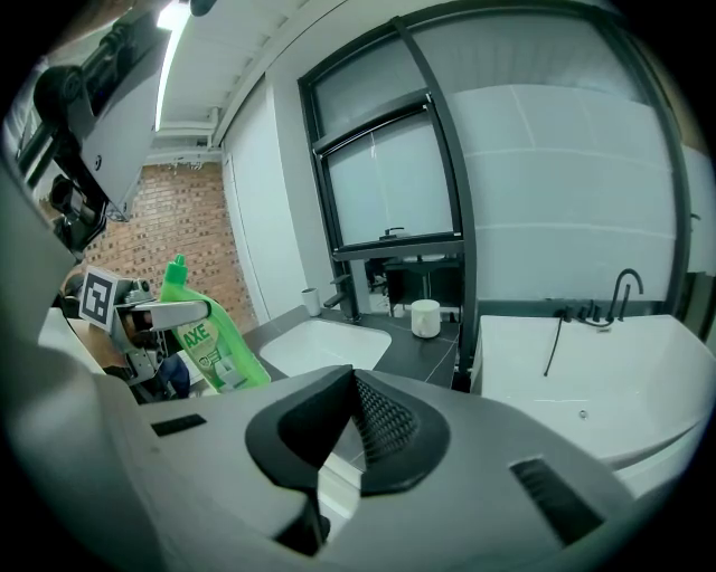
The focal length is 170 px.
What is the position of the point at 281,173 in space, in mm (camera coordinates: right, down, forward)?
(-483, -706, 922)

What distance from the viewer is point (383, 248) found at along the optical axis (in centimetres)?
101.7

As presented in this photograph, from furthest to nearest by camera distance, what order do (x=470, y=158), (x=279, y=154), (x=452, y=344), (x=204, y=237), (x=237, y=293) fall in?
(x=237, y=293) → (x=204, y=237) → (x=279, y=154) → (x=470, y=158) → (x=452, y=344)

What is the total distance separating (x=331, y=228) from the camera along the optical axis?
1.223 metres

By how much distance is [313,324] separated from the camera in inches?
27.71

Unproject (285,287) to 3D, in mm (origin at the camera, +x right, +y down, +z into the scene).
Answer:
(-561, 36, 1283)

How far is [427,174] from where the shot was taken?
0.795m

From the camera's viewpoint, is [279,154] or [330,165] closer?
[279,154]

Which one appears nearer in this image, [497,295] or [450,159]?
[450,159]

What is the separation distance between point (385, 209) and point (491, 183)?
2.030ft

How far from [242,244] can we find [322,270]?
1.138 metres

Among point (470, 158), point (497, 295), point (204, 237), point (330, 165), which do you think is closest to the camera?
point (470, 158)

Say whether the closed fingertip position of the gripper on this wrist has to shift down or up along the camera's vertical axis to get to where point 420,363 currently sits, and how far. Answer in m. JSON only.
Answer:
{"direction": "down", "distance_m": 0.143}

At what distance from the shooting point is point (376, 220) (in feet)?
3.484

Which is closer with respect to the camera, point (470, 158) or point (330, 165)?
point (470, 158)

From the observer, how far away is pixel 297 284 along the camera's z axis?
1.171 m

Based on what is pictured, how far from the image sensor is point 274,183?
0.991m

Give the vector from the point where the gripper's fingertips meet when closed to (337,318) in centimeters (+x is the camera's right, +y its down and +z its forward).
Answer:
(-7.4, 9.9, 59.5)

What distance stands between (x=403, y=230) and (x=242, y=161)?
5.258 ft

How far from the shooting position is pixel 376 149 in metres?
0.887

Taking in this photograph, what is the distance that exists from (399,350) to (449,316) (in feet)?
3.500

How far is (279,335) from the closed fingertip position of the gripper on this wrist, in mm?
636

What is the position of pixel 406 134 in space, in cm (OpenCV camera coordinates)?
(28.9, -85.7, 76.3)

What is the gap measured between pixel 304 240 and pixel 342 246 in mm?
296

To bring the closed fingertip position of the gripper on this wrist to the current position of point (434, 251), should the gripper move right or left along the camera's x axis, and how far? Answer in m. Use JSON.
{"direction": "right", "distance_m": 0.429}

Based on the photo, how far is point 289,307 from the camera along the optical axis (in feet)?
4.454

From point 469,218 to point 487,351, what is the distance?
0.614 meters
